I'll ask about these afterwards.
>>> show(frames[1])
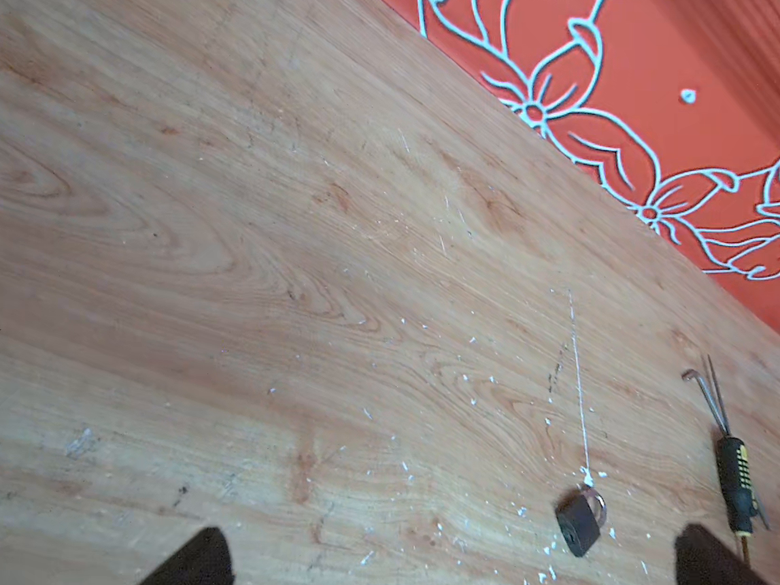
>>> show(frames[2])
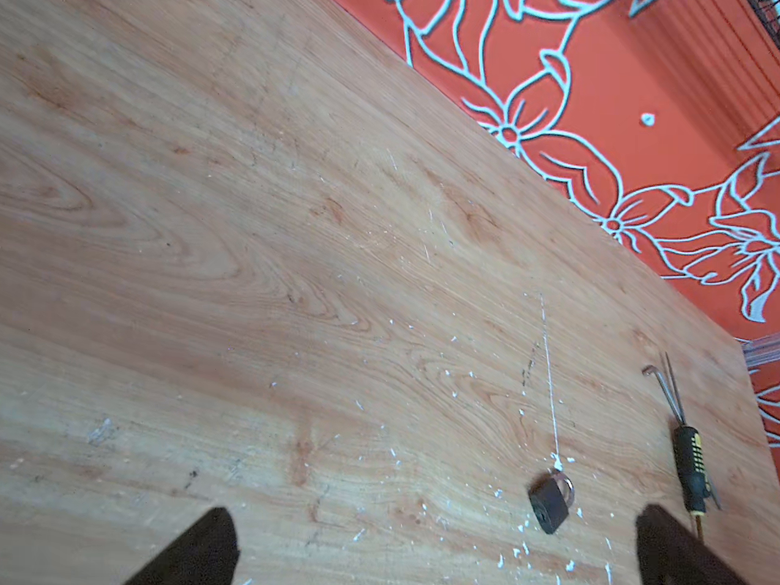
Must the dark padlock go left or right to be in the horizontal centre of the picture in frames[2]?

left

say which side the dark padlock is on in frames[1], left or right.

right

